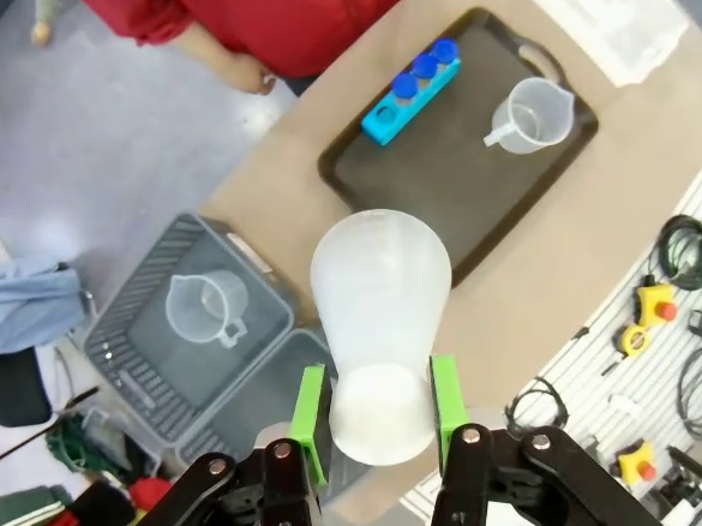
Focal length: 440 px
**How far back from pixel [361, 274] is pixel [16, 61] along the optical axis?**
143.0 centimetres

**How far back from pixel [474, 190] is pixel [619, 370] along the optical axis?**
14.5 centimetres

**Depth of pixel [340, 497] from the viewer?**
57.3 centimetres

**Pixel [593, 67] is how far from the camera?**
62.0 centimetres

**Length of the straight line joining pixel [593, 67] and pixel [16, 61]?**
250.7 centimetres

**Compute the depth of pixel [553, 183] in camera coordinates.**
61.5 centimetres

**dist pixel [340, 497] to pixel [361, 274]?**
50.6 centimetres

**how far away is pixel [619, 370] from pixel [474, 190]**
53.8 centimetres

